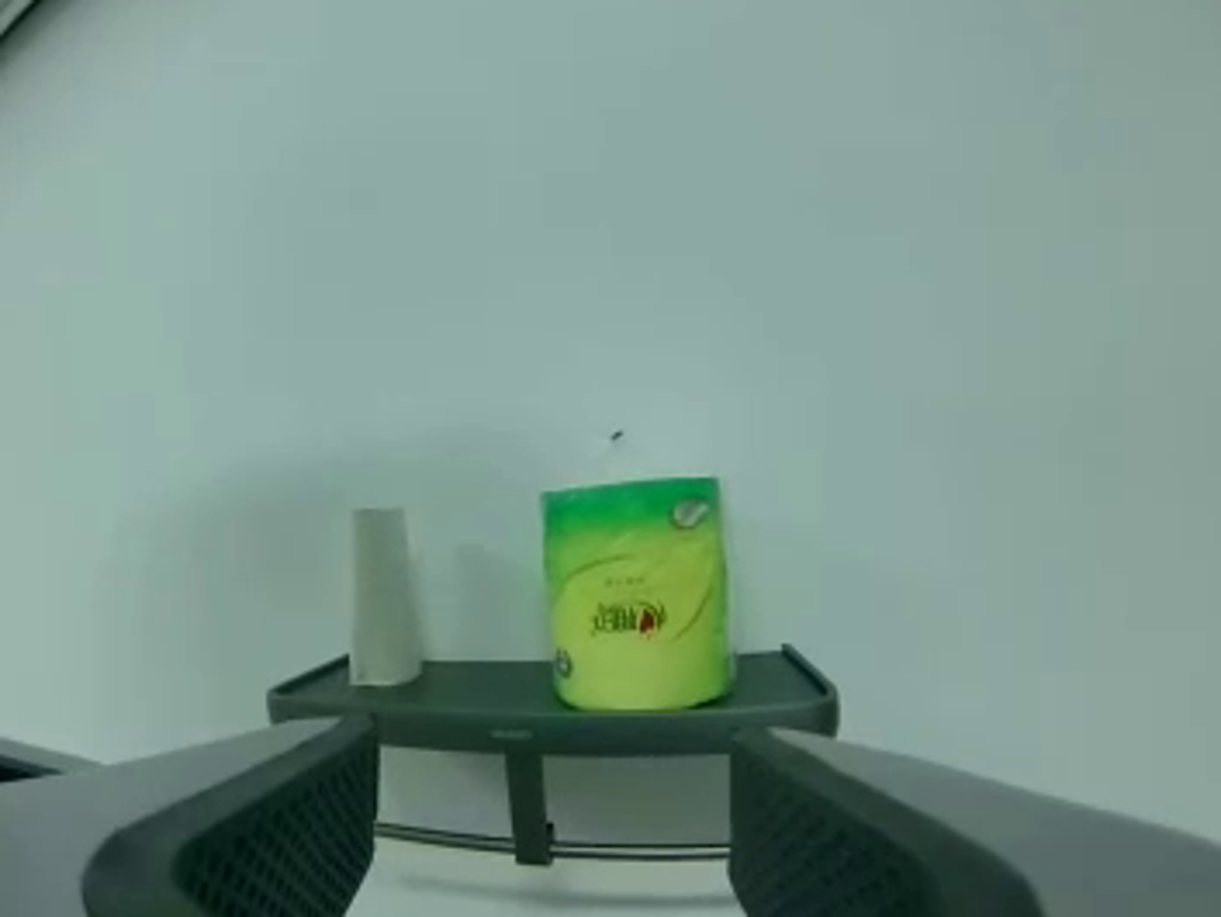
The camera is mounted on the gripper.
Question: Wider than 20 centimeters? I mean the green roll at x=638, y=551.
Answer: no

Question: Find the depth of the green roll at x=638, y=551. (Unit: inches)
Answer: Roughly 8.7 inches from the viewpoint.

